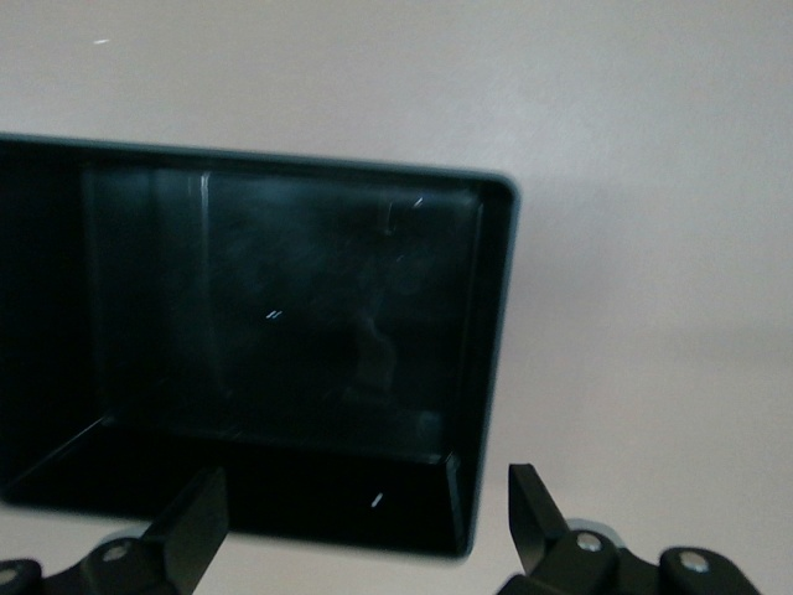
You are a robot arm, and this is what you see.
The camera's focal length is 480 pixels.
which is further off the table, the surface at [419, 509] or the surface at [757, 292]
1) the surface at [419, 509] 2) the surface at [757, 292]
1
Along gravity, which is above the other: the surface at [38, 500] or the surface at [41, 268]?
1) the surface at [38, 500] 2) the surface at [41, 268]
1
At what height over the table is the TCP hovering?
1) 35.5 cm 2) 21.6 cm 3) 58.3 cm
2
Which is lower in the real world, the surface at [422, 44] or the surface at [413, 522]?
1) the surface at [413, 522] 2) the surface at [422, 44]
2
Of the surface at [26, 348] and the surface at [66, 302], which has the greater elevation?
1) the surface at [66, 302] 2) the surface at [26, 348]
2
